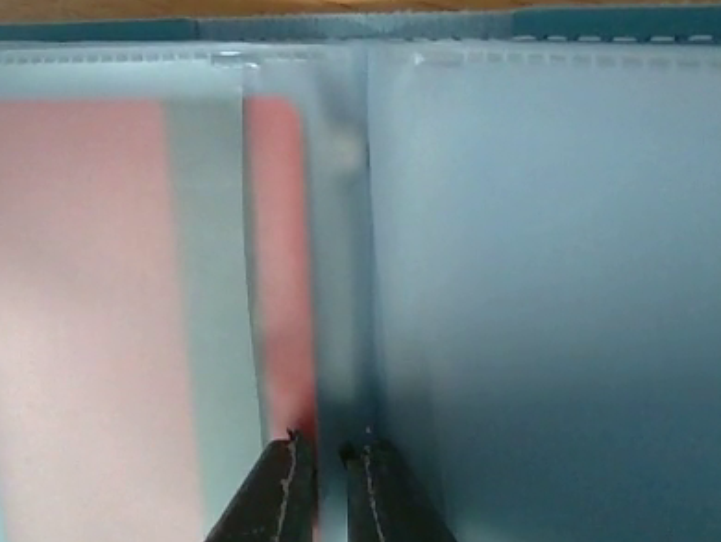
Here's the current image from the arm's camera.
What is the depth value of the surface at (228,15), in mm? 92 mm
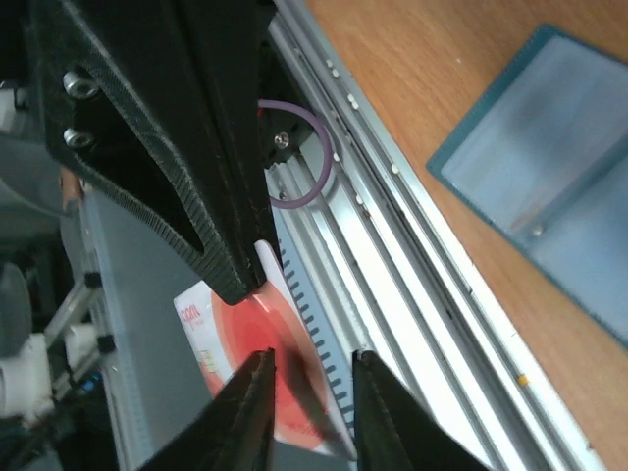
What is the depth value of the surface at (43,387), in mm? 742 mm
